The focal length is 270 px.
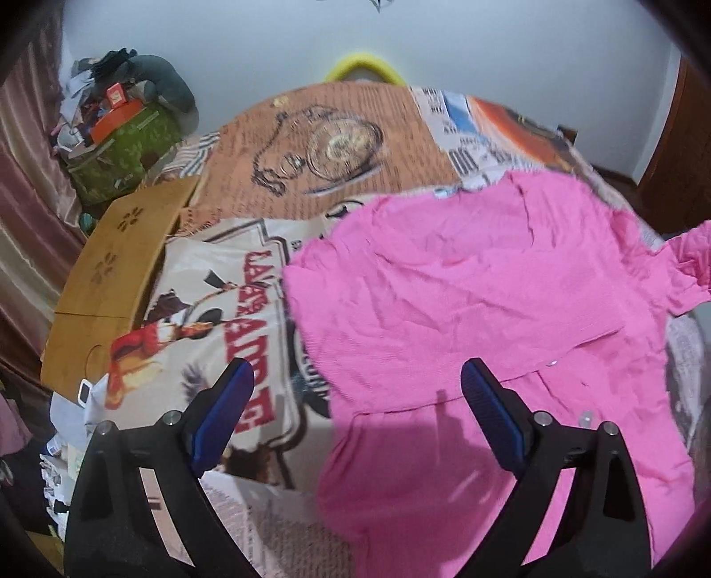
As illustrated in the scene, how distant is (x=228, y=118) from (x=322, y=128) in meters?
1.093

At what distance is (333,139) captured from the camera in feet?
1.335

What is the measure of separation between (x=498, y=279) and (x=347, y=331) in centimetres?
11.6

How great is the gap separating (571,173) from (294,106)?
0.534m

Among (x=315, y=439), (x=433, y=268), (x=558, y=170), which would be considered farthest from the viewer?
(x=558, y=170)

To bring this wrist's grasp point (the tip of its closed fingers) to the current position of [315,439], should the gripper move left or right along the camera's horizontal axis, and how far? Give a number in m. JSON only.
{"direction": "left", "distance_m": 0.025}

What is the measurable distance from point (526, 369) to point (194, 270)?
35.2cm

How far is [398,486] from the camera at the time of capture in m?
0.122

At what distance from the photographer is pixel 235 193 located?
14.16 inches

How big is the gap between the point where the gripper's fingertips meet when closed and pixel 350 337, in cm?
5.2

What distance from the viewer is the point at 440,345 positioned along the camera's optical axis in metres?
0.167

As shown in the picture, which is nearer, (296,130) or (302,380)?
(302,380)

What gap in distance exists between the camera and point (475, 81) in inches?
36.84

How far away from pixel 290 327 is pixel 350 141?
0.326 metres

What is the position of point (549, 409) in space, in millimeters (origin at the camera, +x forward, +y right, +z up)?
(133, 127, -80)

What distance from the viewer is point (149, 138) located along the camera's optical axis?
0.847m

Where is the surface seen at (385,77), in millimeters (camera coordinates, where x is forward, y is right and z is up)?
(975, 131, 959)

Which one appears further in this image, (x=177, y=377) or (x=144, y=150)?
(x=144, y=150)

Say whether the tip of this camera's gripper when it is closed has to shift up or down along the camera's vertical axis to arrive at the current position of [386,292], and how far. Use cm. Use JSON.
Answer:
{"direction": "up", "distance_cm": 3.1}

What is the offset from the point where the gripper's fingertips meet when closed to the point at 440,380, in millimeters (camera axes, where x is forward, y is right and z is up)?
(25, 52, -22)

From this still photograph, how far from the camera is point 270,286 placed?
0.851 ft

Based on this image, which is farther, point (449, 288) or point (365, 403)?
point (449, 288)

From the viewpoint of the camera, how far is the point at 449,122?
420 millimetres

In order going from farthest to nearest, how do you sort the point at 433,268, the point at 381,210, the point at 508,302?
the point at 381,210 > the point at 433,268 > the point at 508,302

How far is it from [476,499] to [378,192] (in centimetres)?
33.5

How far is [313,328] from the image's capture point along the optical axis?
19.2cm

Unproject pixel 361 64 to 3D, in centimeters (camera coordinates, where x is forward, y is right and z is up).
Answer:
(91.4, 2.3, 98.9)
